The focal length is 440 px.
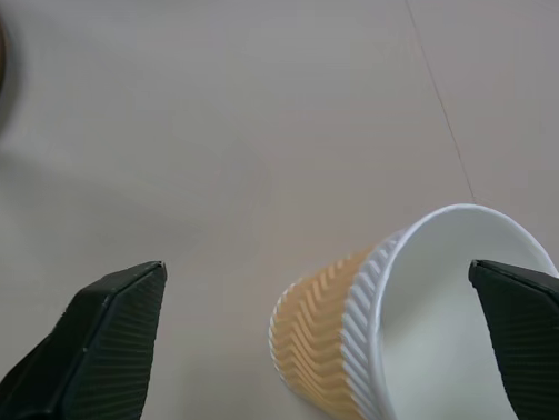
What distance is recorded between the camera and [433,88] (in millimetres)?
263

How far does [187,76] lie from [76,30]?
4.7 centimetres

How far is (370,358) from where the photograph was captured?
10.7 cm

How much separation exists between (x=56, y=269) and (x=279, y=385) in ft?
0.319

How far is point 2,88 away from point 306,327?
140mm

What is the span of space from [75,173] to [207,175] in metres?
0.052

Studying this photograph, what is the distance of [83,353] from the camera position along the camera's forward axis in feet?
0.200

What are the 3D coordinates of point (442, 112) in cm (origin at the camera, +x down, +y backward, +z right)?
(-5.7, -26.2, 9.7)

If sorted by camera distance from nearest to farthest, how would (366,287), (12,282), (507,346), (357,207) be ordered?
(507,346)
(366,287)
(12,282)
(357,207)

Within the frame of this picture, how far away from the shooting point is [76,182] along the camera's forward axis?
6.45 inches

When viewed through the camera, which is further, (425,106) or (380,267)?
(425,106)

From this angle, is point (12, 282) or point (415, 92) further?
point (415, 92)

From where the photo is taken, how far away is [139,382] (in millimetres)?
81

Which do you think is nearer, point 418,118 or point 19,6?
point 19,6

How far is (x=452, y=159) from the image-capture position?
25.7 cm

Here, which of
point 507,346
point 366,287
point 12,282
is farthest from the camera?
point 12,282

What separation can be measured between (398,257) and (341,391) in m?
0.042

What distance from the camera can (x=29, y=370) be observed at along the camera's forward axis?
2.34 inches

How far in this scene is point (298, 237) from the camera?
20.0cm

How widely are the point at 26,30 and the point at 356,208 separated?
0.524ft

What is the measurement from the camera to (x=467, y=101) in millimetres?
274

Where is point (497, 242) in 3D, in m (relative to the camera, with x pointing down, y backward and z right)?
(0.010, -0.129, 0.064)

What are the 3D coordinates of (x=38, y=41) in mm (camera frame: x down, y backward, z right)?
(-66, -170, -94)
